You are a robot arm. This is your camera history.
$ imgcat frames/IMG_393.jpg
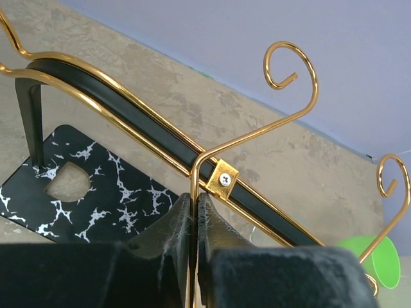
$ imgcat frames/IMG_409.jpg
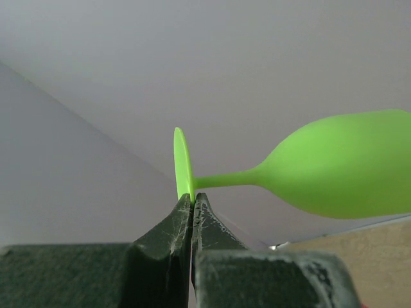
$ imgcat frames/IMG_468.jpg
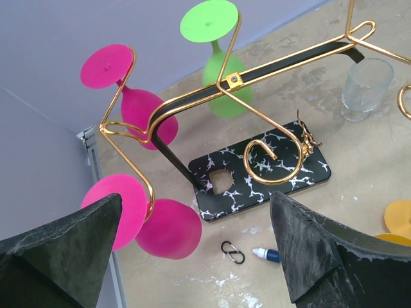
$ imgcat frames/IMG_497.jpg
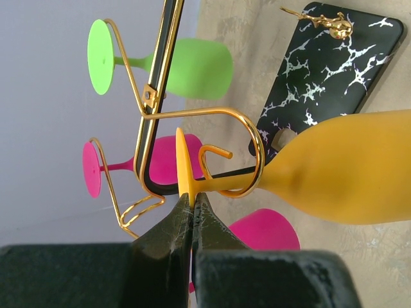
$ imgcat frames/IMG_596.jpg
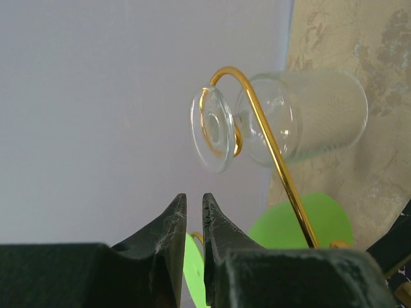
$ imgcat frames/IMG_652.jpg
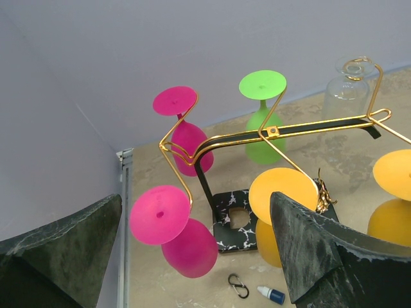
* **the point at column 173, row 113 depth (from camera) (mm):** 401
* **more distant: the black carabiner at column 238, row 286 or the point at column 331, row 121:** black carabiner at column 238, row 286
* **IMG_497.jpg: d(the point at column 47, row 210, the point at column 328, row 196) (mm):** 636
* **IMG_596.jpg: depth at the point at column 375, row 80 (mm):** 334
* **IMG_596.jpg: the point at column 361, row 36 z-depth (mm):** 341
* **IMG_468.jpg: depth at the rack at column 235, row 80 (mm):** 275
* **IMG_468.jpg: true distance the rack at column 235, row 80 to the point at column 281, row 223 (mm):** 190
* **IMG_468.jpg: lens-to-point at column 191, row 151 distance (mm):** 588
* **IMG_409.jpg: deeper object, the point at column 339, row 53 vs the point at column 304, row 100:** point at column 304, row 100
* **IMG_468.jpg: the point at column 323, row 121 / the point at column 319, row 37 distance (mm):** 246
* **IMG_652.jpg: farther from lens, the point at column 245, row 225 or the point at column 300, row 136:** point at column 300, row 136
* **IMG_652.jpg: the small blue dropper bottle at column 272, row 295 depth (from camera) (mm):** 461
